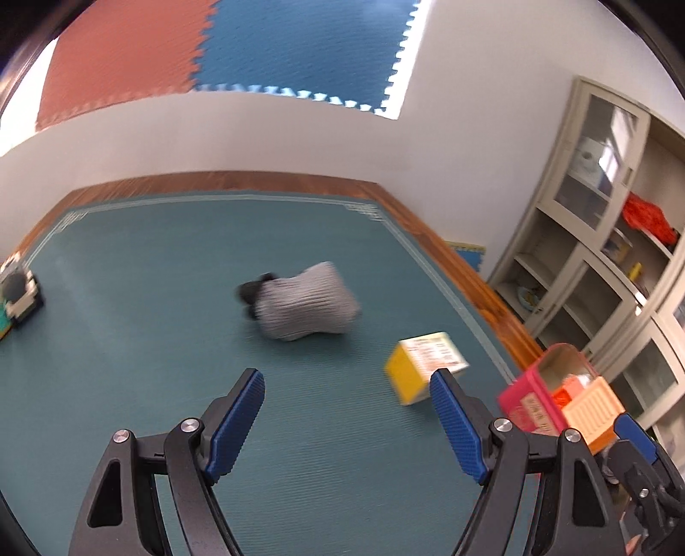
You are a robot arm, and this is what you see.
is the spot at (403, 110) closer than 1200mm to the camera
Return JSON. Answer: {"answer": true}
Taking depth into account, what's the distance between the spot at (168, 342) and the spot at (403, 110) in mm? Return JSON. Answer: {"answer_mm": 822}
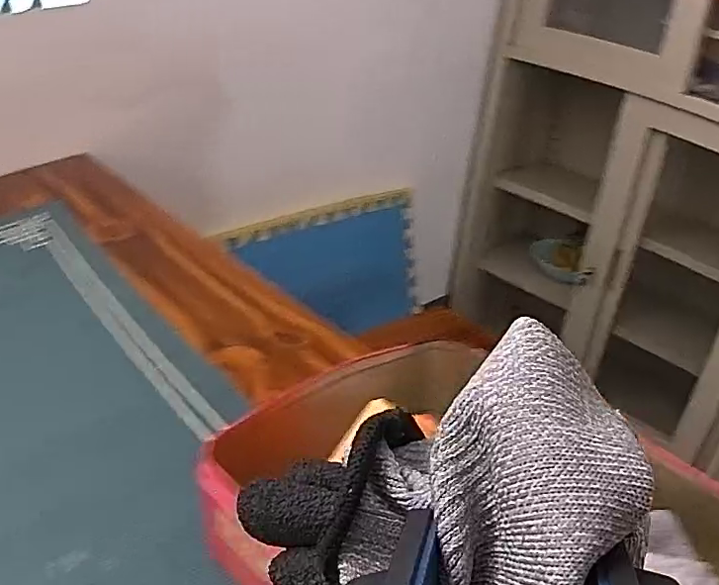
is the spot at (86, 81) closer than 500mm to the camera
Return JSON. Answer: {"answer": false}
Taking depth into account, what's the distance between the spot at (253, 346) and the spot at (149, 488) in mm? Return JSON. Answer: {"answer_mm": 149}
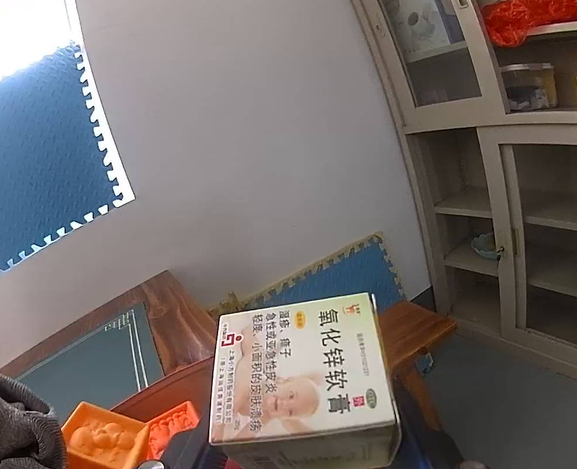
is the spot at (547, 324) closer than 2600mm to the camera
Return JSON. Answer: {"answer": true}
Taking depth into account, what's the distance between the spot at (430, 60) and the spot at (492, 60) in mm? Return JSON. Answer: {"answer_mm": 274}
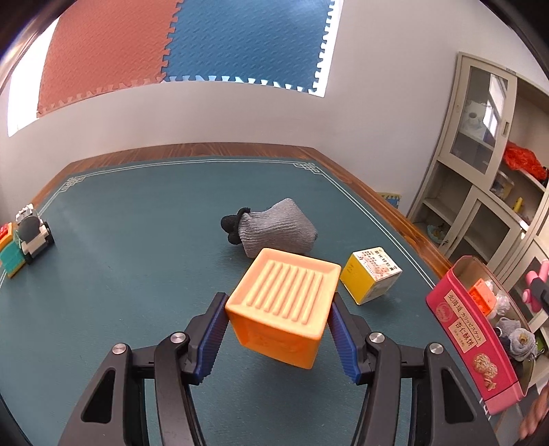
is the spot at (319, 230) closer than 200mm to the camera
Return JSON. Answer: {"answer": false}
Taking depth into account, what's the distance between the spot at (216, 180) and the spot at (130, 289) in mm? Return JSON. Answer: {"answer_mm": 285}
